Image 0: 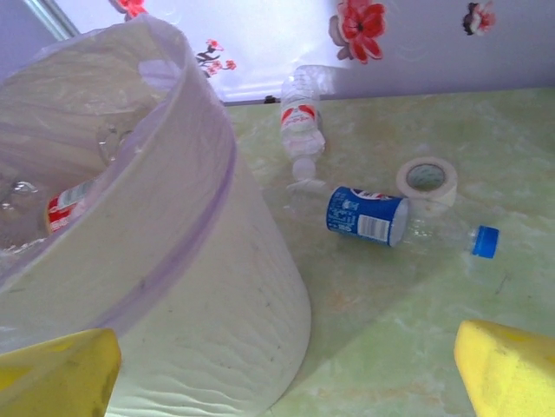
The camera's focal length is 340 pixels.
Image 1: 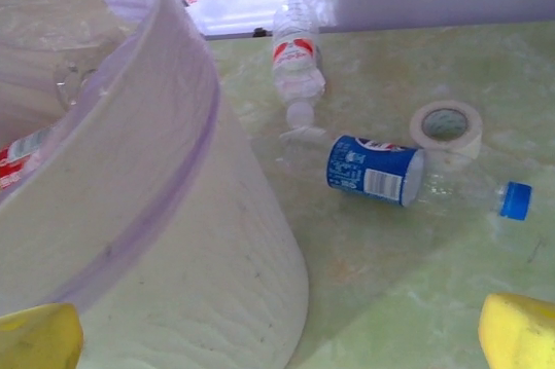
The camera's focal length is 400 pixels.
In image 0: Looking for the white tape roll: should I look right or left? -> right
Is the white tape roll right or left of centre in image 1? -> right
